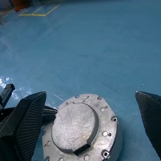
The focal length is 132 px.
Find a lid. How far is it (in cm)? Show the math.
Location: (74, 125)
Endpoints: (67, 152), (82, 103)
Span in pixels = √((82 − 67)² + (152 − 103)²) = 51 px
Physical span ≈ 5.6 cm
Depth = focal length × physical span ÷ span in pixels = 132 × 5.6 ÷ 51 = 14.5 cm
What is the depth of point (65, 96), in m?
0.255
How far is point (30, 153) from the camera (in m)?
0.074
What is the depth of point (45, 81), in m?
0.313
